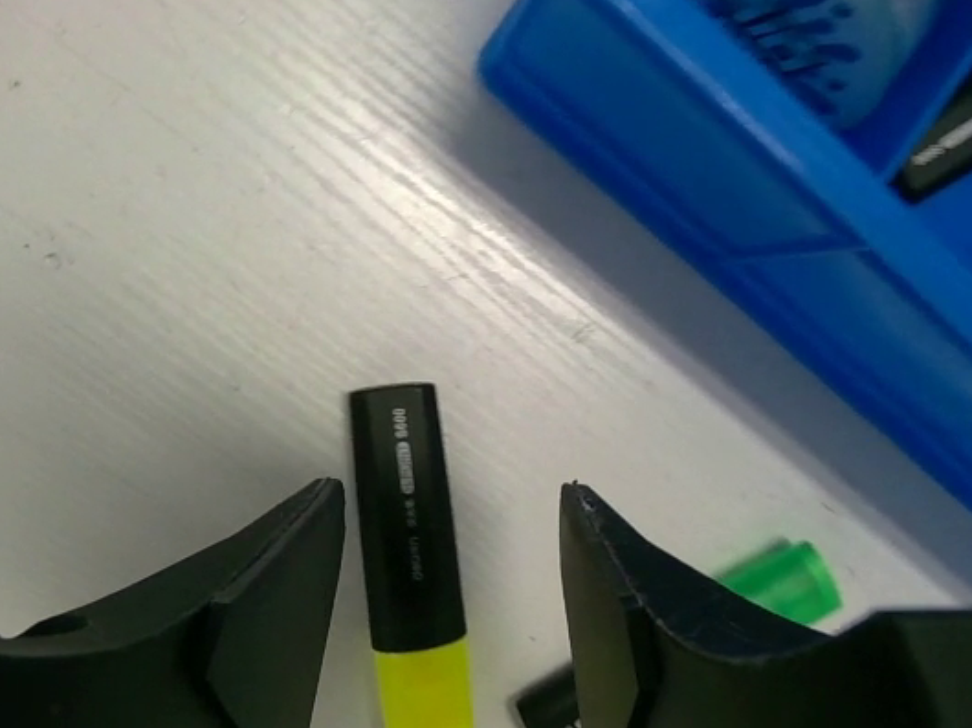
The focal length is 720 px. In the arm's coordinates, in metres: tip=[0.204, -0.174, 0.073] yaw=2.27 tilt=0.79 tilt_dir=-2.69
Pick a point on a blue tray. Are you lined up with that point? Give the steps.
Blue tray: at (930, 308)
Going straight down, the gripper lands at: (413, 457)
Offset right in the picture ~ 0.089 m
Offset up in the picture ~ 0.039 m
Picture right, in the arm's axes = (cos(yaw), sin(yaw)) = (cos(2.27), sin(2.27)) = (-0.644, 0.765)
Picture up, in the arm's axes = (-sin(yaw), cos(yaw)) = (-0.765, -0.644)
Move = offset right * picture right + offset up * picture up = 0.089 * (-0.644, 0.765) + 0.039 * (-0.765, -0.644) = (-0.087, 0.043) m
New position = tip + move = (0.204, -0.174) + (-0.087, 0.043) = (0.117, -0.131) m
Length of the move = sqrt((-0.087)**2 + 0.043**2) = 0.097 m
Lined up (within 0.02 m)? 0.097 >= 0.02, so no
